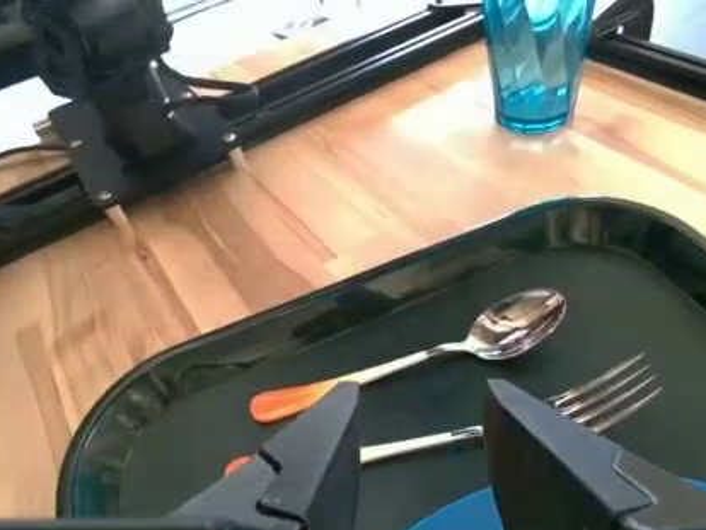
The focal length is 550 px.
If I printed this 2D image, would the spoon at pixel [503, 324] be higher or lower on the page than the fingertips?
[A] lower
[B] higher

B

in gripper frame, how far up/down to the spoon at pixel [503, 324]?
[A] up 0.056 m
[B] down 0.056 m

B

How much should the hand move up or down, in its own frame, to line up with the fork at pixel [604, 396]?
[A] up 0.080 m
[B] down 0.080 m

B

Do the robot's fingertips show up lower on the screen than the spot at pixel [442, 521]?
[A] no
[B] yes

A

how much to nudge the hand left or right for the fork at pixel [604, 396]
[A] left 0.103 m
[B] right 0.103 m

B

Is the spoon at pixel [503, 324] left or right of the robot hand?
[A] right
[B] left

A

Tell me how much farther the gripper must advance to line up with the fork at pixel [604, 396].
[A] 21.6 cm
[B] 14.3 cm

B

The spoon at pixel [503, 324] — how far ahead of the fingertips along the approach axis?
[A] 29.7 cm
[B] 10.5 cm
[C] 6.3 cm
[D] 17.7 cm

D

